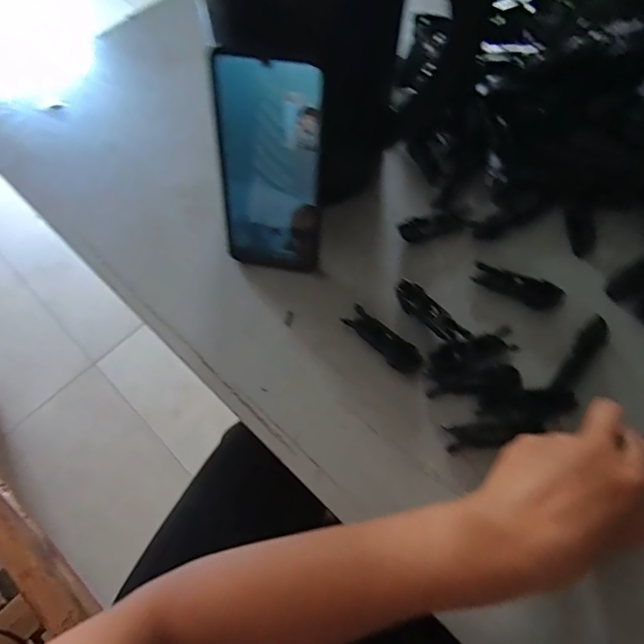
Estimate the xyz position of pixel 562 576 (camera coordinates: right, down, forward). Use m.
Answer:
(0.124, 0.131, 0.237)

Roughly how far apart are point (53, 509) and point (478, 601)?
0.86 metres

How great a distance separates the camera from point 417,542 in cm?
25.1

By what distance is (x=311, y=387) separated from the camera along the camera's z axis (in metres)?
0.36

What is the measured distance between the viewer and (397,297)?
15.41 inches

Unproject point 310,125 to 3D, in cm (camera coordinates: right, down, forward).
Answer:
(-0.8, -13.5, 31.5)

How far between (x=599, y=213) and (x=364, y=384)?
258mm

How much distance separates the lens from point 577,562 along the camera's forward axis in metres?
0.24

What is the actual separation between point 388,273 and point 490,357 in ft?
0.36

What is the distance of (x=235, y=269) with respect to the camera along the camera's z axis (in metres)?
0.41

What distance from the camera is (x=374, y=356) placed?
1.217 feet

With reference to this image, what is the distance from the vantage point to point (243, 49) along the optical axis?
30.1cm

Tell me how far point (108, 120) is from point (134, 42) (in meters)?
0.11

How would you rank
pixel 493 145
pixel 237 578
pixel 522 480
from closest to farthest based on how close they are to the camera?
pixel 237 578 < pixel 522 480 < pixel 493 145

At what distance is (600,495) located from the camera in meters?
0.25

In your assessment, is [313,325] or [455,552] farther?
[313,325]

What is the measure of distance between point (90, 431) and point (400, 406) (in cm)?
77.6

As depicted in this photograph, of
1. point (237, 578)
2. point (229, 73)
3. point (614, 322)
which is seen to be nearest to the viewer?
point (237, 578)

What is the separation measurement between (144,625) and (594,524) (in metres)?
0.23

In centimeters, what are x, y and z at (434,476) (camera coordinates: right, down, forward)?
(8.2, 11.2, 33.3)

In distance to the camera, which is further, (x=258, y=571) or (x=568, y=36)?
(x=568, y=36)

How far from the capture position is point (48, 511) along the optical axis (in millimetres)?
841
